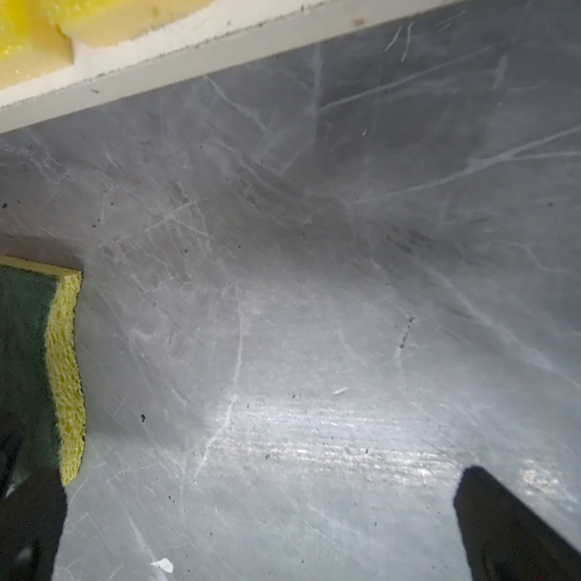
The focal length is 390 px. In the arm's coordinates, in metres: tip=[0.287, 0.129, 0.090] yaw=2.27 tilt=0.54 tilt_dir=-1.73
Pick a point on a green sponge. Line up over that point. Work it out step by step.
Green sponge: pixel (14, 299)
Spot straight below the gripper: (328, 378)
Error right in the image ≈ -0.152 m
Error up in the image ≈ 0.029 m
Image right, in the arm's axes = (cos(yaw), sin(yaw)) = (cos(2.27), sin(2.27)) = (-0.644, 0.765)
Image up, in the arm's axes = (-sin(yaw), cos(yaw)) = (-0.765, -0.644)
Move = error right × image right + error up × image up = -0.152 × (-0.644, 0.765) + 0.029 × (-0.765, -0.644) = (0.076, -0.135) m
Goal = tip + move = (0.287, 0.129) + (0.076, -0.135) = (0.363, -0.006) m
Distance to move = √(0.076² + (-0.135)²) = 0.155 m
Lined up already (within 0.02 m)? 0.155 ≥ 0.02, so no
